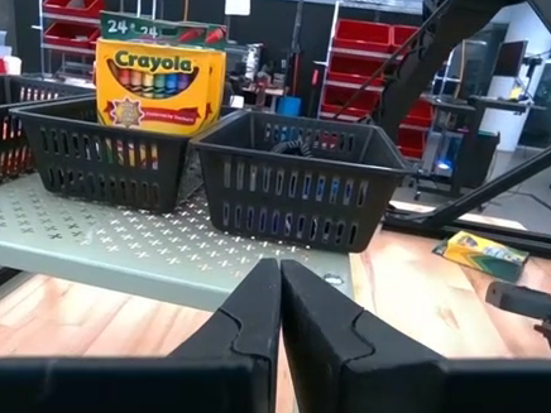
How much depth separates point [111, 172] from point [204, 202]?
1: 4 cm 2: 9 cm

1

Tell me the distance from the camera to point [460, 259].
1: 41 cm 2: 62 cm

2

So how far away from us is point [401, 158] in this picture?
1: 16 cm 2: 23 cm 3: 11 cm 4: 7 cm

2

Point [210, 308] or point [76, 326], which one's closer?
1: point [76, 326] 2: point [210, 308]

2

What's the distance to point [314, 85] from the camera position?
1: 2176 cm 2: 380 cm 3: 1216 cm 4: 680 cm

2

Please compute the straight-line distance between point [210, 308] and point [76, 326].
1: 25 cm 2: 7 cm 3: 13 cm

1

